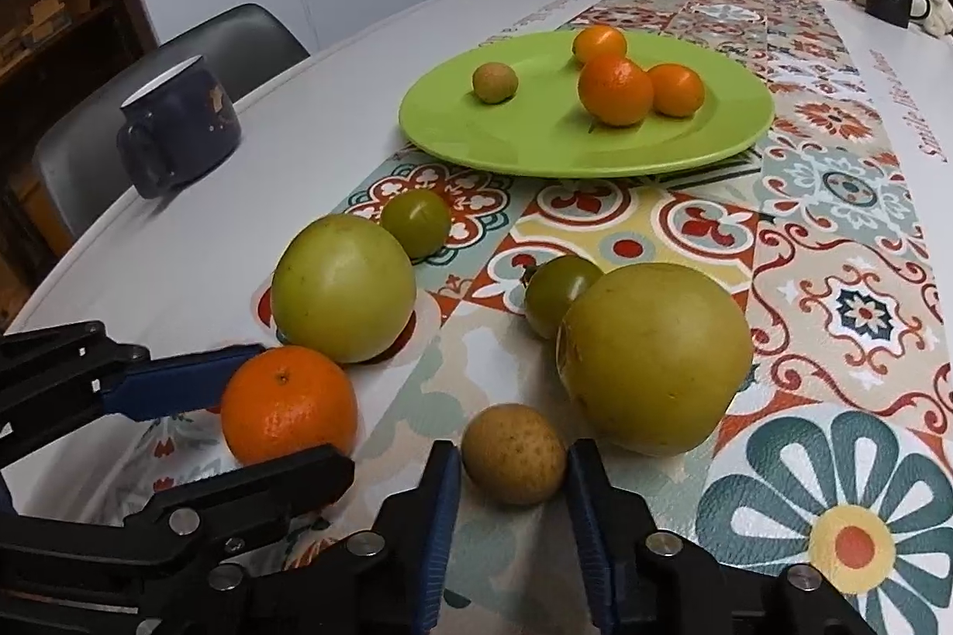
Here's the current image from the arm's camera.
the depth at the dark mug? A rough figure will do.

Roughly 264 millimetres

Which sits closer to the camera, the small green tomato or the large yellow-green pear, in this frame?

The large yellow-green pear

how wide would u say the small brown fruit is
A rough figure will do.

Roughly 24 millimetres

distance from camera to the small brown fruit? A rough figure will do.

Roughly 108 millimetres

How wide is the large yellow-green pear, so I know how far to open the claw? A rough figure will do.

Roughly 44 millimetres

